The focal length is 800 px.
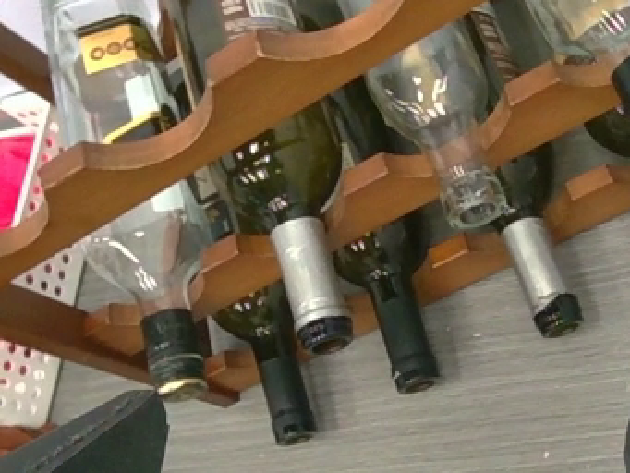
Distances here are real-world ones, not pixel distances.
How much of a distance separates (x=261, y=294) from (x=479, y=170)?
0.211m

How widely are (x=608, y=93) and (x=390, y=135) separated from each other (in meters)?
0.163

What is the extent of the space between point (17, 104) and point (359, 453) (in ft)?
1.473

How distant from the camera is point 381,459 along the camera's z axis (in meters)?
0.516

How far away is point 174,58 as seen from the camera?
22.75 inches

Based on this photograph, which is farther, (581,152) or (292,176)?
(581,152)

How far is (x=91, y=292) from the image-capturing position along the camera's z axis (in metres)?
0.729

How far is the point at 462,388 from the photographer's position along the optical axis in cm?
50.4

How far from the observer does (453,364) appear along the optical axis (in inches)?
20.21

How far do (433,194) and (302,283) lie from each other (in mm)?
84

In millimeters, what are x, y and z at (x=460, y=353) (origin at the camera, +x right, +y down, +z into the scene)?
(96, 77, 514)

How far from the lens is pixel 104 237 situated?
1.519 feet

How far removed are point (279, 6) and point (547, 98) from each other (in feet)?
0.551

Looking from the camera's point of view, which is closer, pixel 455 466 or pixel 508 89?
pixel 508 89

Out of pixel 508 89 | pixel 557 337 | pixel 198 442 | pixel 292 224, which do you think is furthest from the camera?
pixel 198 442

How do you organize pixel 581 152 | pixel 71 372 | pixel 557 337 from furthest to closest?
pixel 71 372 → pixel 581 152 → pixel 557 337

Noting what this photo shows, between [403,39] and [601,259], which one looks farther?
[601,259]

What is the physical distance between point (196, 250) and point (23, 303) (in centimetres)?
9.9

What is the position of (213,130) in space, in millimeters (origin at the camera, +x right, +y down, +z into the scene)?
(-42, -45, 357)

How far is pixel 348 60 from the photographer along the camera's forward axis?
334 millimetres

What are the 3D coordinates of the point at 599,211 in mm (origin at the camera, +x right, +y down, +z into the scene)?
(176, -16, 480)

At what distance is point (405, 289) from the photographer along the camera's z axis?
50.8cm

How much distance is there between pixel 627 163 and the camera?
48.2 cm
